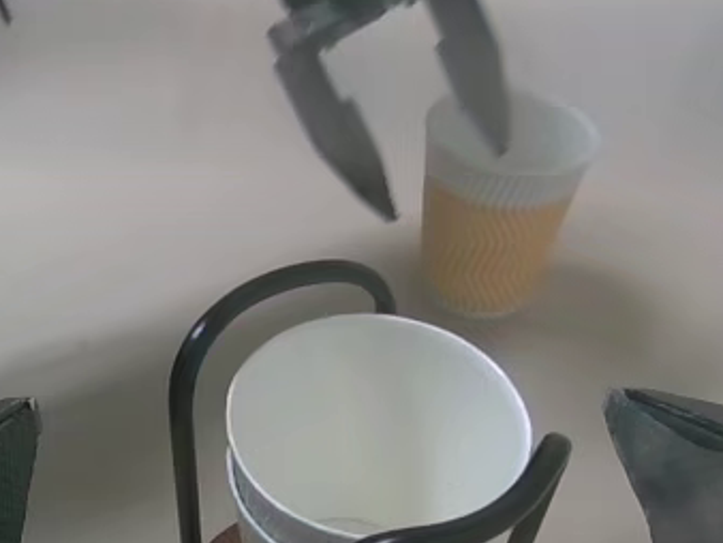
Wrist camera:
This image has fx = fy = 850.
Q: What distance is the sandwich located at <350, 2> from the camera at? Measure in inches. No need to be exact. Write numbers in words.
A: No sandwich in this image
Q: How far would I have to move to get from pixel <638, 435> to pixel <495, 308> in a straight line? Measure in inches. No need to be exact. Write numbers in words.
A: Twelve inches
